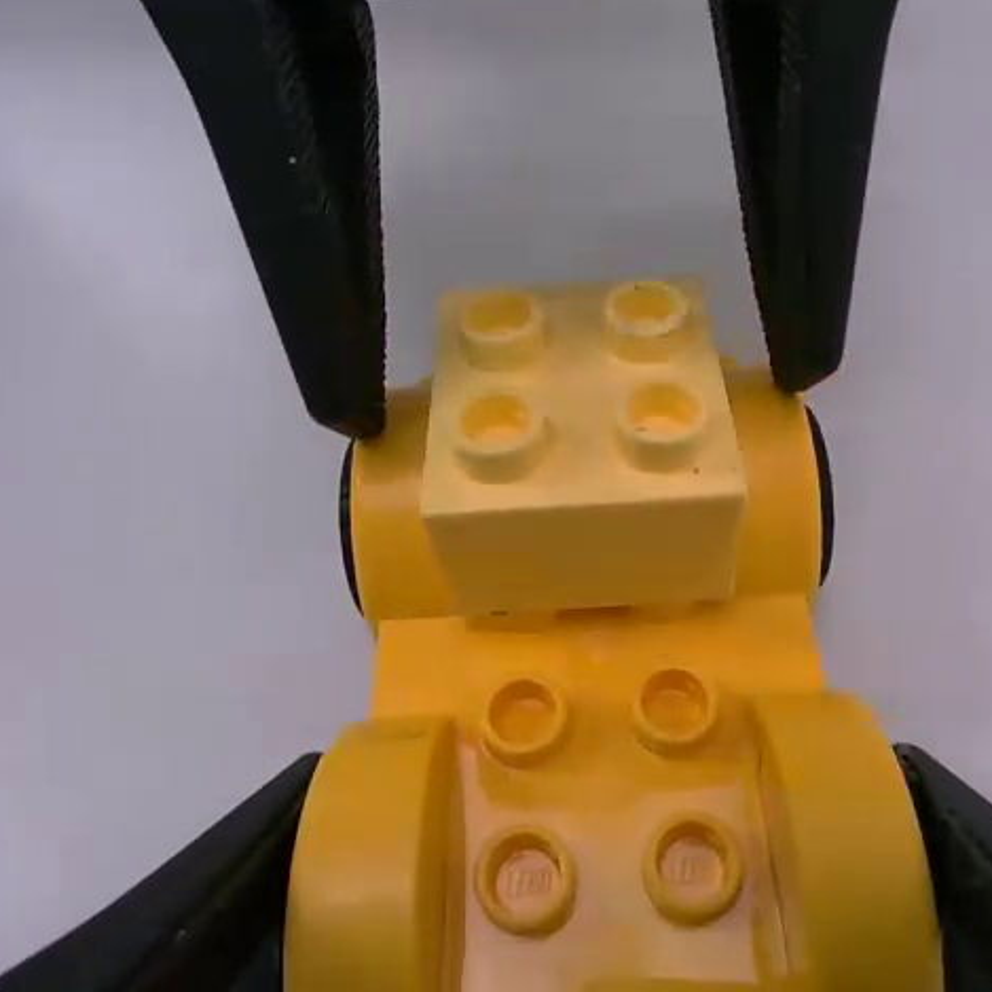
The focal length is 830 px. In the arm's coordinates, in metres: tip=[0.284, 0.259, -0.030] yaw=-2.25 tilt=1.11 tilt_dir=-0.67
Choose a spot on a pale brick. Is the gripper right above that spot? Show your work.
Pale brick: pixel (584, 453)
Where the gripper would land: (609, 798)
Gap right in the picture ≈ -0.002 m
Gap up in the picture ≈ 0.026 m
Picture right, in the arm's axes = (cos(yaw), sin(yaw)) = (cos(-2.25), sin(-2.25)) = (-0.628, -0.778)
Picture up, in the arm's axes = (-sin(yaw), cos(yaw)) = (0.778, -0.628)
Move = gap right × picture right + gap up × picture up = -0.002 × (-0.628, -0.778) + 0.026 × (0.778, -0.628) = (0.021, -0.015) m
New position = tip + move = (0.284, 0.259) + (0.021, -0.015) = (0.305, 0.244) m
Length of the move = √(0.021² + (-0.015)²) = 0.026 m
Lined up (within 0.02 m)? 0.026 ≥ 0.02, so no
